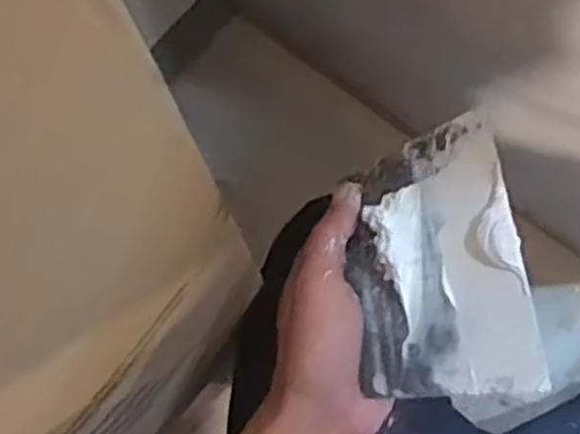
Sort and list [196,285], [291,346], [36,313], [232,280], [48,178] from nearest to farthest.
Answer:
[48,178] < [36,313] < [291,346] < [196,285] < [232,280]

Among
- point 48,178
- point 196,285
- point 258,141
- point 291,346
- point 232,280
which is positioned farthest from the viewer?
point 258,141

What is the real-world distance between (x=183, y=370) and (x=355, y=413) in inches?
8.89

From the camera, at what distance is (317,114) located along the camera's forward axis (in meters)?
1.07

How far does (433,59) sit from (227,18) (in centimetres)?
30.7

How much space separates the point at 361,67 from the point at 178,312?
452 millimetres

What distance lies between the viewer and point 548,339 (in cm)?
89.8

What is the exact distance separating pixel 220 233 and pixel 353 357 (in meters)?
0.11

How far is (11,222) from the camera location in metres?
0.22

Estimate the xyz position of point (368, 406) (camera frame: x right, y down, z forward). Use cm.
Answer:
(3.9, 9.4, 38.0)

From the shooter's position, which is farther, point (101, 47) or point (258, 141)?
point (258, 141)

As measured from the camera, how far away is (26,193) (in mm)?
221

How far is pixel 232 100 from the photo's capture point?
39.55 inches

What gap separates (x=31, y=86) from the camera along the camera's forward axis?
209 millimetres

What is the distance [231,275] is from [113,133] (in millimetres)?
279

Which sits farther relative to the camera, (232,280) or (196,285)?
(232,280)

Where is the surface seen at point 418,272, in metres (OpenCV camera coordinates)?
(0.064, 0.028, 0.379)

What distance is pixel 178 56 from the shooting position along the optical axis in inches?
36.11

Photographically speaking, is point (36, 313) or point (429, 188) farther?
point (429, 188)

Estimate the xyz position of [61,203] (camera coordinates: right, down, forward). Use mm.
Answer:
(-70, -4, 236)

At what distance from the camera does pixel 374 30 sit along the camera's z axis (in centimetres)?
75.7

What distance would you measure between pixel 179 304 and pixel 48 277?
0.619 ft

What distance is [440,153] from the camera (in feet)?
1.28
